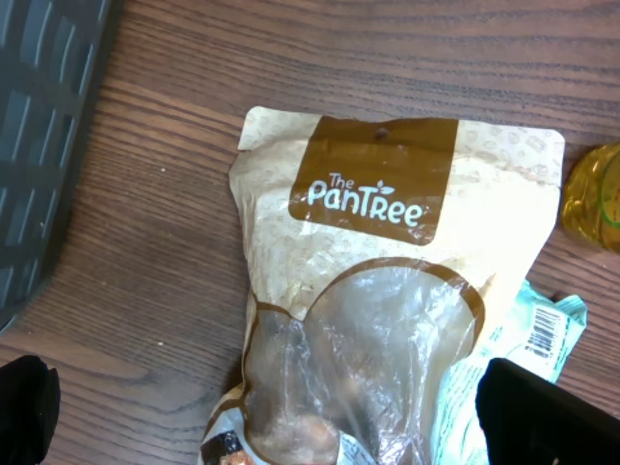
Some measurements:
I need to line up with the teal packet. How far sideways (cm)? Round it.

15 right

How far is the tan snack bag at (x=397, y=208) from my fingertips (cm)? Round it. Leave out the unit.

13

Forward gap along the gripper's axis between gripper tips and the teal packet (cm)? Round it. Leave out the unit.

10

